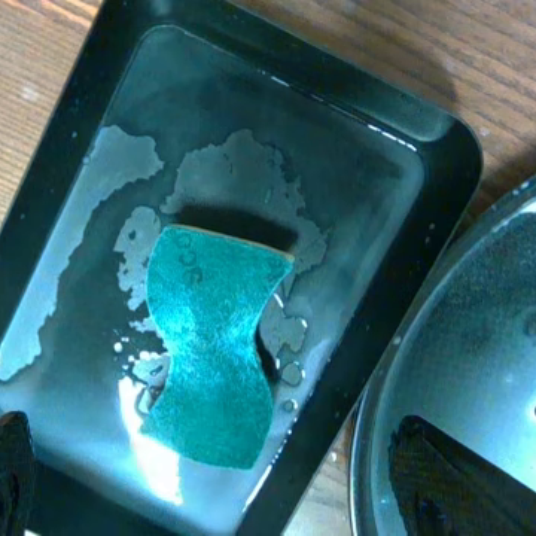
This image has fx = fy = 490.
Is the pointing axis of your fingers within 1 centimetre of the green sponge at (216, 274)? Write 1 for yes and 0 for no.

0

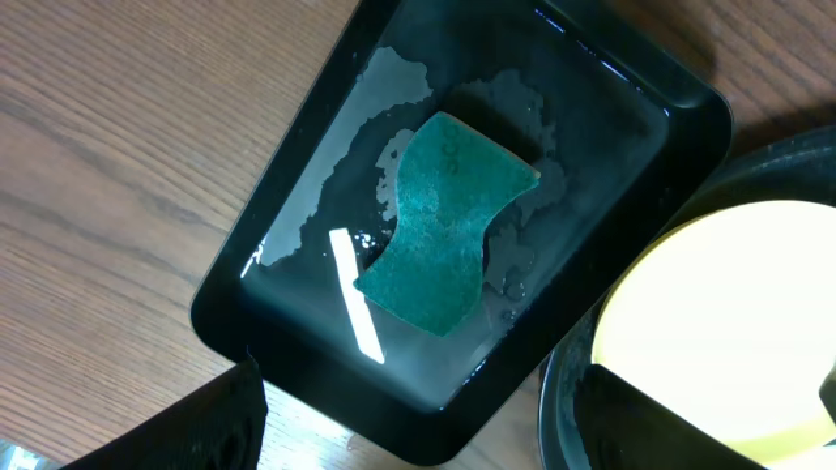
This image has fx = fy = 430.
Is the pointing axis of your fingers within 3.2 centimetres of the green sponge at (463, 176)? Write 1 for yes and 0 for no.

1

